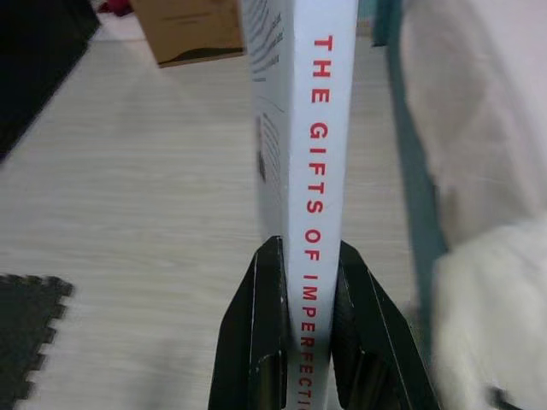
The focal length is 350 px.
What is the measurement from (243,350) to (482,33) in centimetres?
60.9

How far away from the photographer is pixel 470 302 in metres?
0.321

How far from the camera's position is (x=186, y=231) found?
2.897 feet

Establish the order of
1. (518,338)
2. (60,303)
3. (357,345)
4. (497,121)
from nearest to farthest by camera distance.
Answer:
(357,345) → (518,338) → (497,121) → (60,303)

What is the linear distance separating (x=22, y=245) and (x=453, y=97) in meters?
1.023

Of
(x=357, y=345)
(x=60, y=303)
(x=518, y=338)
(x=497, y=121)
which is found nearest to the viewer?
(x=357, y=345)

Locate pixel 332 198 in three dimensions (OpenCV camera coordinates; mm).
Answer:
(12, -1, 71)

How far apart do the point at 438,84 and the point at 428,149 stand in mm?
114

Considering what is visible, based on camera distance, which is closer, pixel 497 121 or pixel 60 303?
pixel 497 121

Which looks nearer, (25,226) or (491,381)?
(491,381)

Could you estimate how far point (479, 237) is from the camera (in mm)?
361

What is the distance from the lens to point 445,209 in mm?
526

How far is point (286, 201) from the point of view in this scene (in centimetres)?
7.1

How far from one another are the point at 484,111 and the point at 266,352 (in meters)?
0.493

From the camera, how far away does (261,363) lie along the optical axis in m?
0.062

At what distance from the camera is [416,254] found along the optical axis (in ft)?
2.558

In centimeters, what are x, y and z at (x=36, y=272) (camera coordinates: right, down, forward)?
(-58.0, 16.5, 85.5)

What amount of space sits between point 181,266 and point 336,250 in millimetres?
806

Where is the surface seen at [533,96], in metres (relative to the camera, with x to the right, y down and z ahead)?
(0.295, -0.123, 0.402)

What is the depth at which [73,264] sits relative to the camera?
0.859 metres

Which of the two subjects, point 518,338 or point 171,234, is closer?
point 518,338

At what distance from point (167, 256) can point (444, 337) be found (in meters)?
0.662

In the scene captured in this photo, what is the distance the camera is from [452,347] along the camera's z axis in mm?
328
